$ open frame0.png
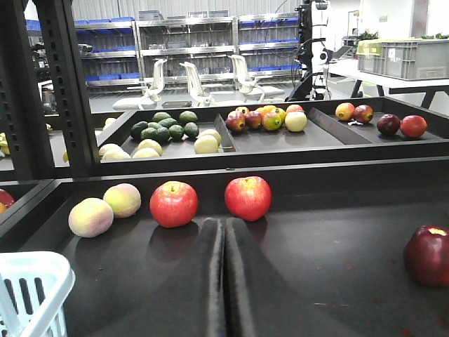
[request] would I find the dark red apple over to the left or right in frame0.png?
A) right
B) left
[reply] A)
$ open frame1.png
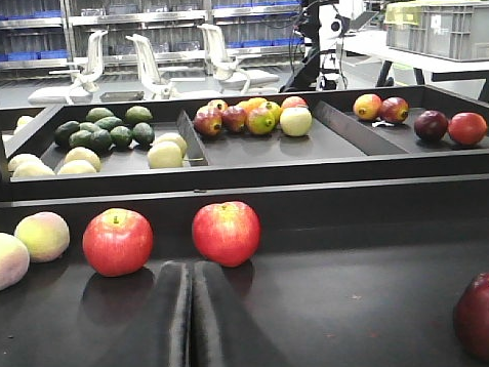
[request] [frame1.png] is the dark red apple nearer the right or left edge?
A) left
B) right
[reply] B)
